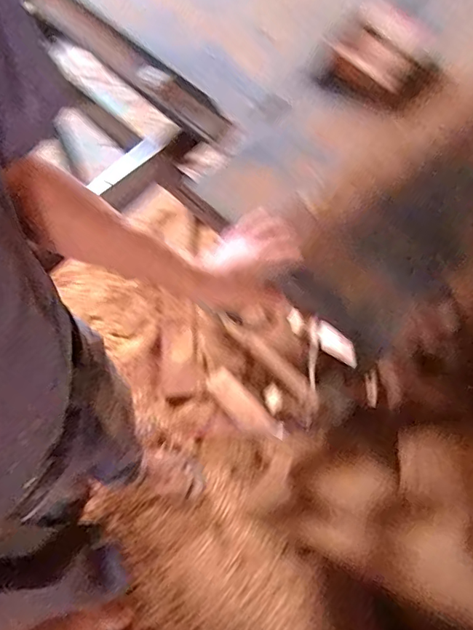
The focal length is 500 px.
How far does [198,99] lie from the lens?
825mm

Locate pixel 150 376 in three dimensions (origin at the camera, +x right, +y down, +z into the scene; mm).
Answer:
(-240, 173, 1404)

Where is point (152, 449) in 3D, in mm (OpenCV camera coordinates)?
(-222, 356, 1319)

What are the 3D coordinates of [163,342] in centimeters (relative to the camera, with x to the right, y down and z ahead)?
(-20.8, 7.8, 142.2)

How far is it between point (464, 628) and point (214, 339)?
829 millimetres

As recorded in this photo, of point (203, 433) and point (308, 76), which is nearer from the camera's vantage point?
point (308, 76)

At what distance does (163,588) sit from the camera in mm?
1204

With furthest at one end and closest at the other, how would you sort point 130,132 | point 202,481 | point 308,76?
point 202,481 > point 130,132 > point 308,76

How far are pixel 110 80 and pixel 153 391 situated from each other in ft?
2.62

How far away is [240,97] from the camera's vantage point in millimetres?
923

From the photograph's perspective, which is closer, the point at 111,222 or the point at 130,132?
the point at 111,222

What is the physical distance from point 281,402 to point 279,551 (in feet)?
1.14

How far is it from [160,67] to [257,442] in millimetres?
864

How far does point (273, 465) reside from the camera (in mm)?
1223

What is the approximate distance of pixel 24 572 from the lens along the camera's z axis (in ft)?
1.70

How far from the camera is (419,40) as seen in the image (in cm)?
86.3

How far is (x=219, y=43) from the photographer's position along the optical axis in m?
0.94

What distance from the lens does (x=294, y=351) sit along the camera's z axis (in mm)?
1391

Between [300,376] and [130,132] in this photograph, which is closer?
[130,132]

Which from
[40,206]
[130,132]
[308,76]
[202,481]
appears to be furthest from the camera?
[202,481]

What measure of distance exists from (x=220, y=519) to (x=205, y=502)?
0.178 ft

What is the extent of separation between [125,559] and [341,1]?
4.261 feet

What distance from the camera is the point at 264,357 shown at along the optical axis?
130.5 cm
